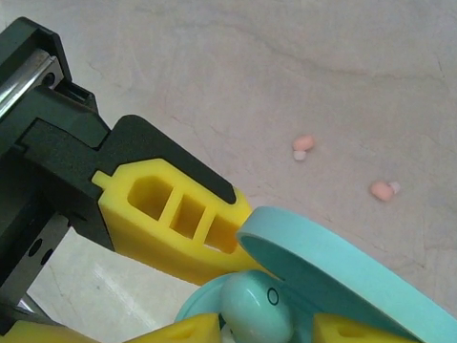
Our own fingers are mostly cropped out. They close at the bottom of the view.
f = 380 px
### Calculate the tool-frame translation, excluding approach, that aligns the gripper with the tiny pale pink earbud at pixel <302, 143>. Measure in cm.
right by 4.0cm, down by 4.6cm

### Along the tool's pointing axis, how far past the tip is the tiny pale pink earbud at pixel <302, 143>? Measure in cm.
about 28.0cm

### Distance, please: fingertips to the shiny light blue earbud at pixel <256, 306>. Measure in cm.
about 0.9cm

